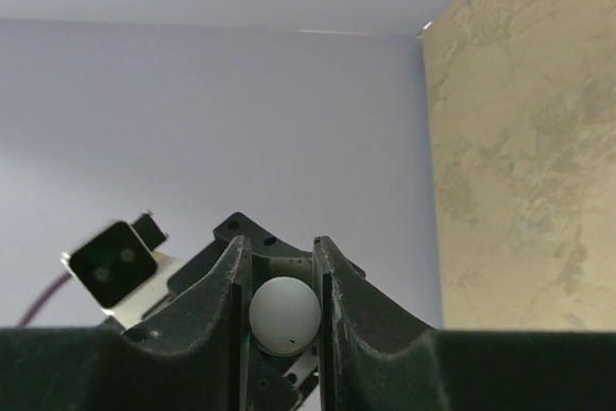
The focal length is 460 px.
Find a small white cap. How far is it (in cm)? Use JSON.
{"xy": [285, 307], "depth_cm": 11.4}
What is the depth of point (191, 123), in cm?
75.7
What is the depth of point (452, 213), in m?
0.694
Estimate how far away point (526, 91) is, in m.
0.521
